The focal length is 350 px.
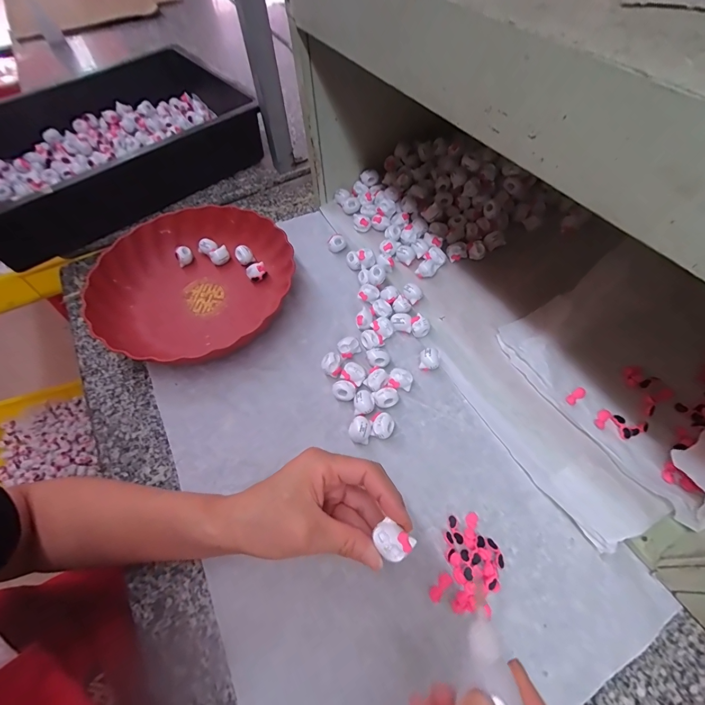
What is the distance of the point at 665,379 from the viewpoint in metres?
0.366

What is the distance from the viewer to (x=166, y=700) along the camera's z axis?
10.39 inches

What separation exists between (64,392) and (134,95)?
34.22 inches

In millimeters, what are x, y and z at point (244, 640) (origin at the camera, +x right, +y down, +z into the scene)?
(-87, 232, 284)

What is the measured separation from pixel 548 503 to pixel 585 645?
102 mm

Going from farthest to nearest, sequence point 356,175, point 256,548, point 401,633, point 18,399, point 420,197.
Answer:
point 18,399 > point 356,175 > point 420,197 > point 401,633 > point 256,548

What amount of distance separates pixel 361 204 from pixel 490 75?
317 millimetres

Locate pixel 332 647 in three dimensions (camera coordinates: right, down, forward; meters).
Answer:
(-0.016, 0.234, 0.280)

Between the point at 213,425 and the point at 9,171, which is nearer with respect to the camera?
the point at 213,425

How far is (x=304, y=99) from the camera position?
416 mm

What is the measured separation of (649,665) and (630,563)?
0.221 feet

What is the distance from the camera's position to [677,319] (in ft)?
1.270

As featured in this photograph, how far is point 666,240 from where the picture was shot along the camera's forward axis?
0.554 feet

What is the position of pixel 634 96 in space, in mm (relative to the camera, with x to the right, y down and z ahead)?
(123, -112, 154)

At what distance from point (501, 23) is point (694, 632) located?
44.8 cm

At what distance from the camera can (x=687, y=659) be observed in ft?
0.884

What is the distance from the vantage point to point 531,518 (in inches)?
12.67

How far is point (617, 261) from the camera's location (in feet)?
1.316

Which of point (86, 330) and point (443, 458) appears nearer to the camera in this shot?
point (443, 458)

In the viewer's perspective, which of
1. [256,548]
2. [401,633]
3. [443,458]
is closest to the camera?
[256,548]

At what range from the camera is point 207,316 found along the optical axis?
45.2 cm

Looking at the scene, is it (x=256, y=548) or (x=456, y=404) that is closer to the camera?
(x=256, y=548)

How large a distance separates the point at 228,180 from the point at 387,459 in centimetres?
52.2
